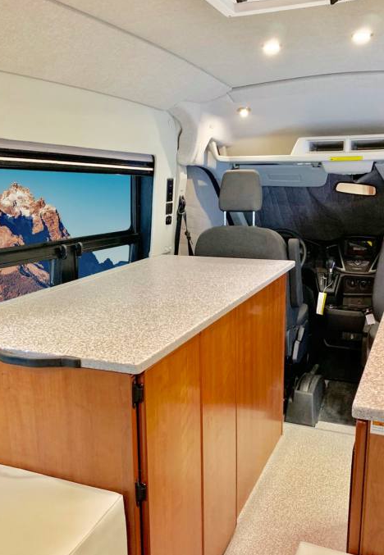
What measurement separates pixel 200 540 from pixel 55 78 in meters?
1.86

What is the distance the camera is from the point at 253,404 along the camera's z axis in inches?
90.2

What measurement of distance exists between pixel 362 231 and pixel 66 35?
3216 millimetres

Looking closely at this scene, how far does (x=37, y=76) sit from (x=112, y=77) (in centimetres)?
42

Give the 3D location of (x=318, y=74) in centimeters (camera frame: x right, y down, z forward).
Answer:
(72, -116, 290)

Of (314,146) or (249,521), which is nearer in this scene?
(249,521)

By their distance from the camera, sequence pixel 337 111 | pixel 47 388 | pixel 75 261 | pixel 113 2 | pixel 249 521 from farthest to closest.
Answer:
pixel 337 111, pixel 75 261, pixel 249 521, pixel 113 2, pixel 47 388

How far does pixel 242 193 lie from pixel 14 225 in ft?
4.53

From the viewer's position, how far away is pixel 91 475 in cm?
136

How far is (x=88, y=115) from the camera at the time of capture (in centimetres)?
243

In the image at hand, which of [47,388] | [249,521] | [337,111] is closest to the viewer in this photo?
[47,388]

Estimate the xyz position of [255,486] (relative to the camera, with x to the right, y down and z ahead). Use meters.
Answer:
(0.30, 0.99, 2.43)

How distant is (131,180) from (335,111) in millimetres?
1455

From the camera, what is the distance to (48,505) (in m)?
1.24

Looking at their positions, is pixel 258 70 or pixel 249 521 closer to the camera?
pixel 249 521

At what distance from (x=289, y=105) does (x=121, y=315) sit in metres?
2.30

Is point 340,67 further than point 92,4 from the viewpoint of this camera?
Yes

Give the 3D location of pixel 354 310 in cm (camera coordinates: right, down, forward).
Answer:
(125, 25, 394)

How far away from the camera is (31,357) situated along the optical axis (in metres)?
1.30

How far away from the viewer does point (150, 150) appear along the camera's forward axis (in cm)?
314

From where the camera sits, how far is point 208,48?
236cm

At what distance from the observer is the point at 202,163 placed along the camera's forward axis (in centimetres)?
375

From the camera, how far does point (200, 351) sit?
1635 millimetres
